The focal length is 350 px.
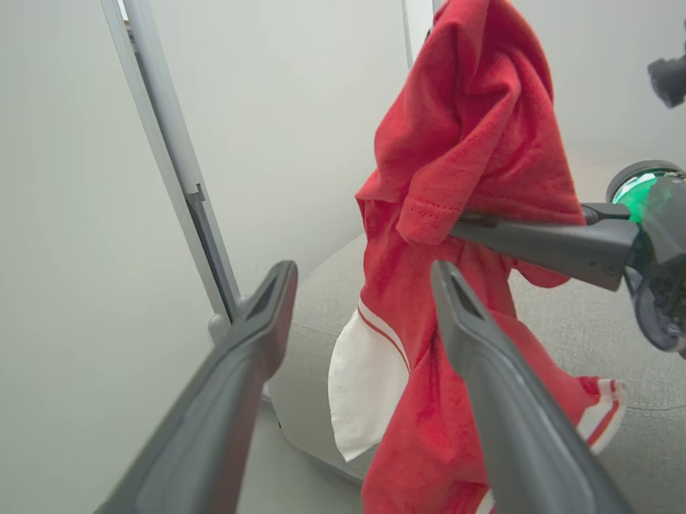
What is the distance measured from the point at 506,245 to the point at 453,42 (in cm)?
8.3

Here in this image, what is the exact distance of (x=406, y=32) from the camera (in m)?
1.283

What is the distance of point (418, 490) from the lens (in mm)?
167

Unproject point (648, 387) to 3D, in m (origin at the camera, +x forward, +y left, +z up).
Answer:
(0.266, -0.257, -0.111)

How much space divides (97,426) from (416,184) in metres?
0.677

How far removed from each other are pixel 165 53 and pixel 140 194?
0.250 meters

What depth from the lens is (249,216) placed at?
0.794 m

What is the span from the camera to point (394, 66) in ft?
4.133

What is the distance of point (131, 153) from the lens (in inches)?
23.13

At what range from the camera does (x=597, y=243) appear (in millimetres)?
122

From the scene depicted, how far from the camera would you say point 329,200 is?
102.9 centimetres

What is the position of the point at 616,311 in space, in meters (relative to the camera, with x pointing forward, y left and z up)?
(0.328, -0.279, -0.056)

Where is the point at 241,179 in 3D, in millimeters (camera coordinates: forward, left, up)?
(768, 215, 168)

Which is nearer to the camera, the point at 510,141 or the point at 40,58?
the point at 510,141

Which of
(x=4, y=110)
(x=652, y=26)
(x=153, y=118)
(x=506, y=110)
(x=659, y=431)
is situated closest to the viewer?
(x=506, y=110)

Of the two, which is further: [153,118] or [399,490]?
[153,118]

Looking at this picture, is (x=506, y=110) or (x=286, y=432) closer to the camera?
(x=506, y=110)

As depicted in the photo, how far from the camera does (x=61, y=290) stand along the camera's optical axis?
52.7 cm

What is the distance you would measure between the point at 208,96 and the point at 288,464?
0.718m

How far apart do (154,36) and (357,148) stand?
0.642 meters

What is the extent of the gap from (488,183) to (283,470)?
0.695 m

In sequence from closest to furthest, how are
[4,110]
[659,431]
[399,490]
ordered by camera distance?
[399,490] → [659,431] → [4,110]

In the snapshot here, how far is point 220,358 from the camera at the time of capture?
0.245 ft
